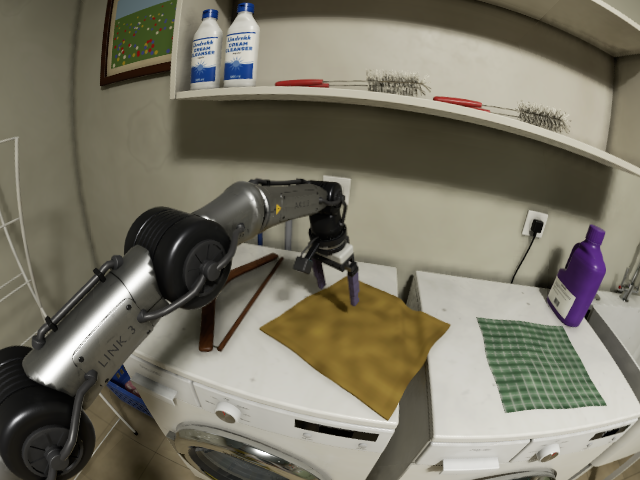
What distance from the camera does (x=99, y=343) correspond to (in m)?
0.15

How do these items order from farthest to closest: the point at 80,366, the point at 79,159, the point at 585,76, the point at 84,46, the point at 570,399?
the point at 79,159
the point at 84,46
the point at 585,76
the point at 570,399
the point at 80,366

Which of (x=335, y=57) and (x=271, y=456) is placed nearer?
(x=271, y=456)

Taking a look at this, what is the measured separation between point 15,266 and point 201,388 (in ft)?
3.77

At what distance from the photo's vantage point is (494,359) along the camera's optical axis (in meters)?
0.53

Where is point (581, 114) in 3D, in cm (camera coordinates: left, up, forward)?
(-81.0, 38.9, 58.5)

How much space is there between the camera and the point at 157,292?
7.56 inches

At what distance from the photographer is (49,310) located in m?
0.96

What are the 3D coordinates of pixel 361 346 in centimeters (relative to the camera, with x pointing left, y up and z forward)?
(-8.5, -21.8, 56.7)

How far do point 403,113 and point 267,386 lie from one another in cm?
74.3

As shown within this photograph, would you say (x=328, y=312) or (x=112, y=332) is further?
(x=328, y=312)

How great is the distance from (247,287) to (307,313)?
18.5cm

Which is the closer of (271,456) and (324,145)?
(271,456)

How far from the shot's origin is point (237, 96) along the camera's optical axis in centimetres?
61.6

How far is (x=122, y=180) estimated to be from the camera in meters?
1.02

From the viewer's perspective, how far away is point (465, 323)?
0.65 metres

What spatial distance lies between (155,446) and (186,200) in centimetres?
110.3

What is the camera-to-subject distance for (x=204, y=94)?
22.59 inches

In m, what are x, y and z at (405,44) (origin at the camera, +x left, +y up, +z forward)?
(-0.234, 0.535, 0.651)

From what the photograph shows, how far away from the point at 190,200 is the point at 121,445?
3.847ft

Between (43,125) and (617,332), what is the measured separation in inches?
101.22

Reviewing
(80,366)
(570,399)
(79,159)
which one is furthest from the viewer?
(79,159)

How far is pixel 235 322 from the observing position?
592 mm
